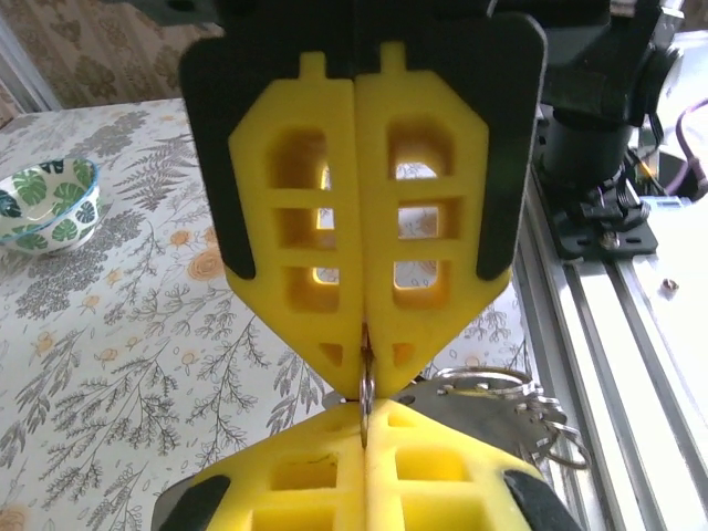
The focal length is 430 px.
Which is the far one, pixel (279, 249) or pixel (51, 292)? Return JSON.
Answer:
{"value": "pixel (51, 292)"}
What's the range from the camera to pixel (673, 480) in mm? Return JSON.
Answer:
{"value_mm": 221}
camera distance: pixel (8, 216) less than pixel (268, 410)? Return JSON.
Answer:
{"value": false}
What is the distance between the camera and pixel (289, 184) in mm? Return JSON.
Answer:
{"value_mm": 74}
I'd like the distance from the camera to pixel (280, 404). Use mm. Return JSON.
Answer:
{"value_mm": 280}
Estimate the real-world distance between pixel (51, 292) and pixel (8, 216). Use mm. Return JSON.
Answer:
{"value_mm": 109}
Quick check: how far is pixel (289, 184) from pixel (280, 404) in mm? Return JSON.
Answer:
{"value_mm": 234}
